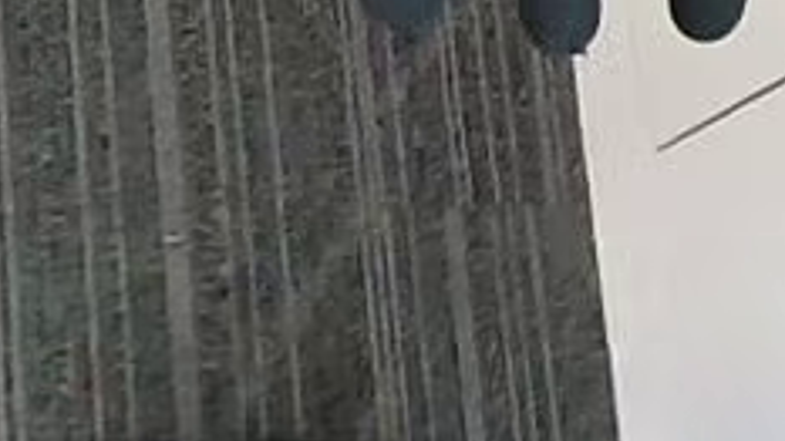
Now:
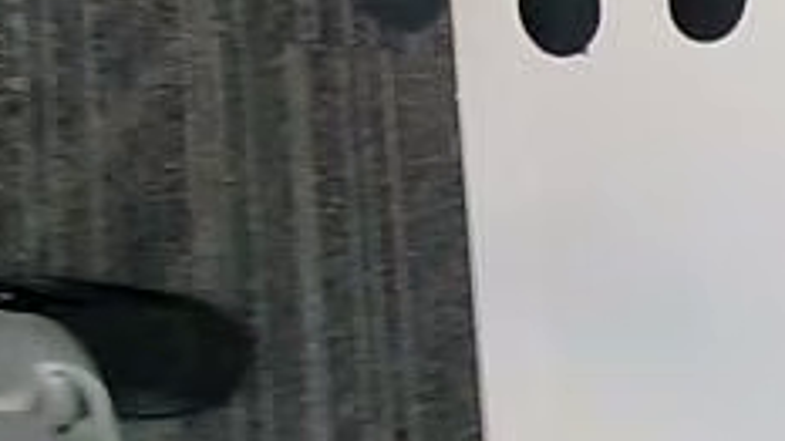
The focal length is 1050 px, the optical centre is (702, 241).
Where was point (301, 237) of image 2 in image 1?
[466, 386]
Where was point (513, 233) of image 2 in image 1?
[659, 376]
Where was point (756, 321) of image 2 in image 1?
out of view
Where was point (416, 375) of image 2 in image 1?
out of view
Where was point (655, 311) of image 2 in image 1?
out of view
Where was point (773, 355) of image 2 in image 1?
out of view
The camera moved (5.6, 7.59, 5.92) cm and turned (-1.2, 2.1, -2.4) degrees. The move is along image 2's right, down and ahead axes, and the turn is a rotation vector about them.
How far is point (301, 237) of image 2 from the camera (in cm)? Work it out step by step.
Match in image 1: (466, 386)
Lens distortion: small
Without the rotation = (466, 386) rotated by (1.2, -2.1, 2.4) degrees = (420, 354)
Parallax in x = 420 - 301 = 119 px
Pixels from centre = 420 - 702 = -282 px
Depth = (focal length * move right - pixels from centre * move ahead) / parallax = (1050 * 5.6 - (-282) * 5.92) / 119 = (5880 - (-1669.44)) / 119 = 7549.44 / 119 = 63.4 cm
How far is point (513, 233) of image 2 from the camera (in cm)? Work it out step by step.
Match in image 1: (659, 376)
Lens distortion: small
Without the rotation = (659, 376) rotated by (1.2, -2.1, 2.4) degrees = (615, 351)
Parallax in y = 351 - 233 = 118 px
Pixels from centre = 351 - 241 = 110 px
Depth = (focal length * move down - pixels from centre * move ahead) / parallax = (1050 * 7.59 - 110 * 5.92) / 118 = (7969.5 - 651.2) / 118 = 7318.3 / 118 = 62.0 cm
